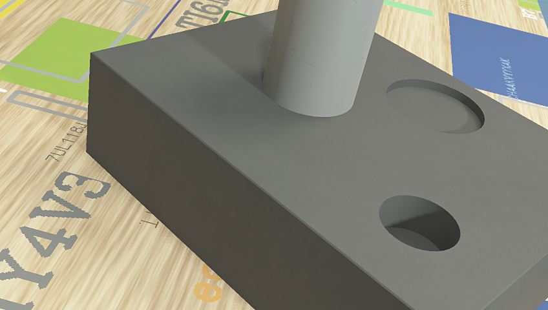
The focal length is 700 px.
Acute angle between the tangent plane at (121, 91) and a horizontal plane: 90 degrees
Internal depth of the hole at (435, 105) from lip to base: 0.4 cm
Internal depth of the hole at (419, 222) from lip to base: 1.6 cm
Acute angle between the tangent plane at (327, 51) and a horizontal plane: 90 degrees
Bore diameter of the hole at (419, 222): 3.0 cm
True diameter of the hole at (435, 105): 4.7 cm
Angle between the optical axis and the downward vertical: 55 degrees
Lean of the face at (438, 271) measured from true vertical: 90 degrees
